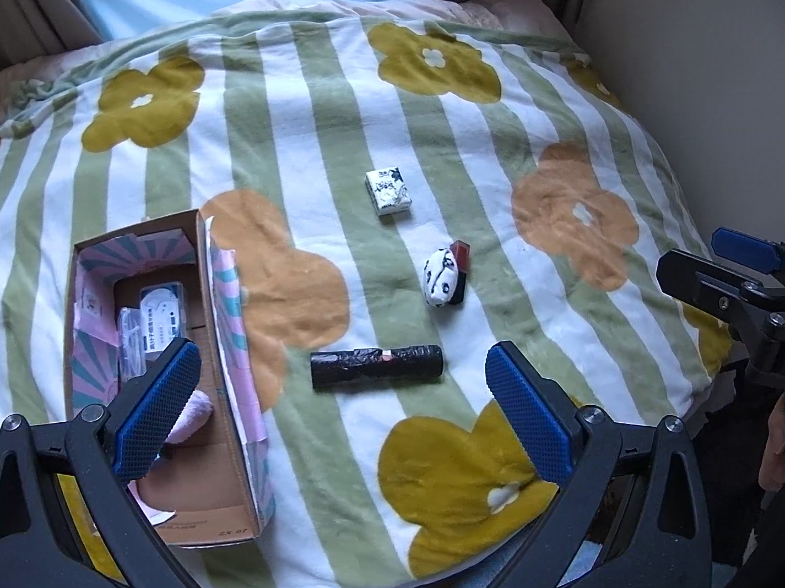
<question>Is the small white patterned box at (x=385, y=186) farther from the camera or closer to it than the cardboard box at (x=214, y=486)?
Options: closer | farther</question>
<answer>farther</answer>
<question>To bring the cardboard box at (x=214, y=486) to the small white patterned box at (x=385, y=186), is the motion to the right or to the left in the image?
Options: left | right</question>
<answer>right</answer>
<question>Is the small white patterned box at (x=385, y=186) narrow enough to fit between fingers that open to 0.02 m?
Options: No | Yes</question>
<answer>No</answer>
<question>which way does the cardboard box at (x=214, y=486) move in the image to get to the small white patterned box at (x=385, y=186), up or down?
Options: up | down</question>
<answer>up</answer>
